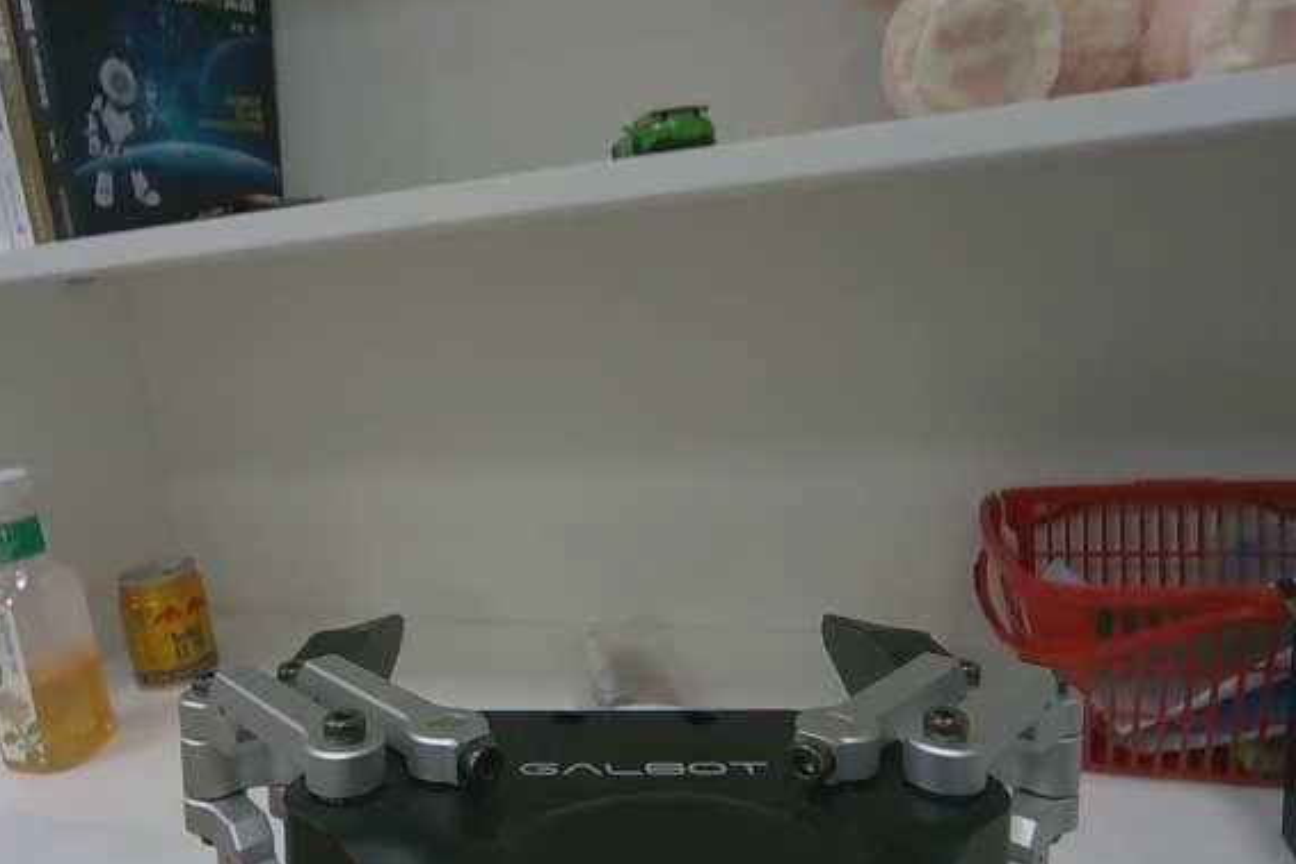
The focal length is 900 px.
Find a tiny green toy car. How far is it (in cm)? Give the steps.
Location: (668, 129)
Edges: (620, 137), (712, 123)
Size in pixels = sqrt((712 - 620)^2 + (137 - 123)^2) = 93 px
Real size ≈ 4.7 cm
Distance = focal length * real size / size in pixels = 900 * 4.7 / 93 = 45.5 cm
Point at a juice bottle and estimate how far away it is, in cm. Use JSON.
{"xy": [28, 620], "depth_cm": 58.4}
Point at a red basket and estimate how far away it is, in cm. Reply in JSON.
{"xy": [1166, 677], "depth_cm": 44.3}
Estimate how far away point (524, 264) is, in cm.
68.4
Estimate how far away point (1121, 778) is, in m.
0.474
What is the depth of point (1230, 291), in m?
0.546
